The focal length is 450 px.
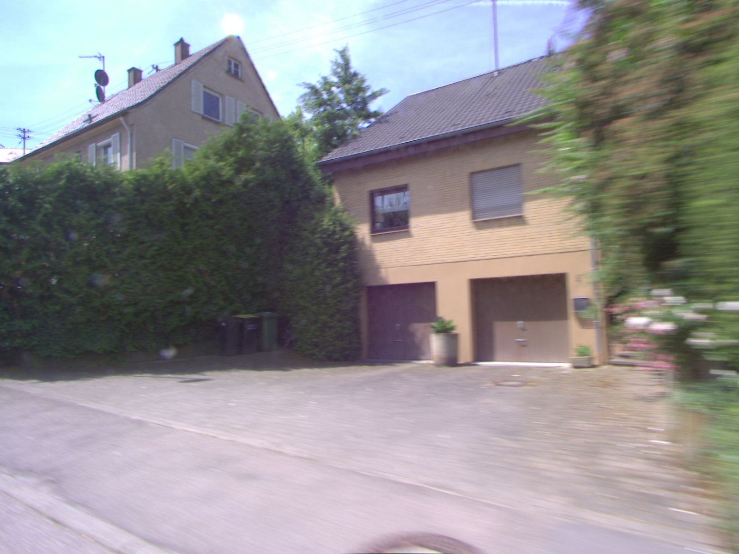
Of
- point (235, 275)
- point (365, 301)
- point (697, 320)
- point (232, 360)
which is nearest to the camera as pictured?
point (697, 320)

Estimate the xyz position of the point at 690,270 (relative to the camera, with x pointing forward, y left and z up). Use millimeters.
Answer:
(3608, -2660, 56)

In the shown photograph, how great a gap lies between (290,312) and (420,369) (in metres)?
4.66

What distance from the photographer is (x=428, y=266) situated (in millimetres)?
12453

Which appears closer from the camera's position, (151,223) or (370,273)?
(151,223)

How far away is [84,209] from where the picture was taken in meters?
9.86

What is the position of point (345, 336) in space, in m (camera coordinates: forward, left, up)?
(12.71, 0.67, -1.60)

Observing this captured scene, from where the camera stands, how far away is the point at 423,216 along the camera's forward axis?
12.6m

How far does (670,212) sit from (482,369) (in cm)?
707

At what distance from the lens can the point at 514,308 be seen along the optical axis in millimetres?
11440

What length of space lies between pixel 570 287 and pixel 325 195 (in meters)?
8.01

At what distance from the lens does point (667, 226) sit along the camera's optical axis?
408 centimetres

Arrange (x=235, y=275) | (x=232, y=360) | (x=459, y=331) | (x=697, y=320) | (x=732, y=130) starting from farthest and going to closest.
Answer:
(x=235, y=275) > (x=459, y=331) > (x=232, y=360) > (x=697, y=320) > (x=732, y=130)

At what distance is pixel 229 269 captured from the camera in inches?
492

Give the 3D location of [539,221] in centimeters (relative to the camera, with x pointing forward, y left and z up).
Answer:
(1090, -416, 130)

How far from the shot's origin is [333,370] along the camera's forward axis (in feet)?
34.8

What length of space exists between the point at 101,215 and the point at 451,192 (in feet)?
27.2

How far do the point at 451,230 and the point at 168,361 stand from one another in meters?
7.70

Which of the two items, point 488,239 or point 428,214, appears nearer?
point 488,239

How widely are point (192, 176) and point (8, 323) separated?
4764mm

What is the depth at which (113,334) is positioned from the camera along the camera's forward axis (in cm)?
1038

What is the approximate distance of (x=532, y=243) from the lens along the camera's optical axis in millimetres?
10974

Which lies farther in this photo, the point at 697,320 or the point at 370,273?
the point at 370,273
